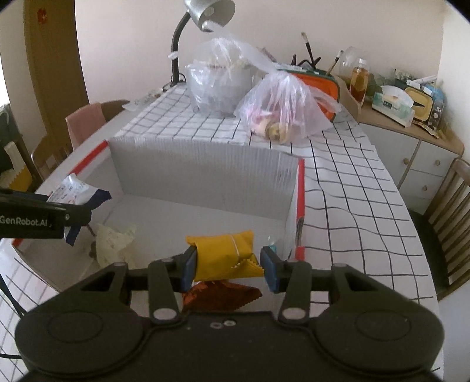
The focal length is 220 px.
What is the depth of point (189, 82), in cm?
53.5
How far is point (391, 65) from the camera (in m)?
0.61
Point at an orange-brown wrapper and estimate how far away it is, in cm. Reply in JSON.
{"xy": [220, 297], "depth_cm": 17.1}
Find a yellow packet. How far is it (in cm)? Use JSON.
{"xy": [225, 256], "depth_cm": 12.9}
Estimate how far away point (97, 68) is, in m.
0.80
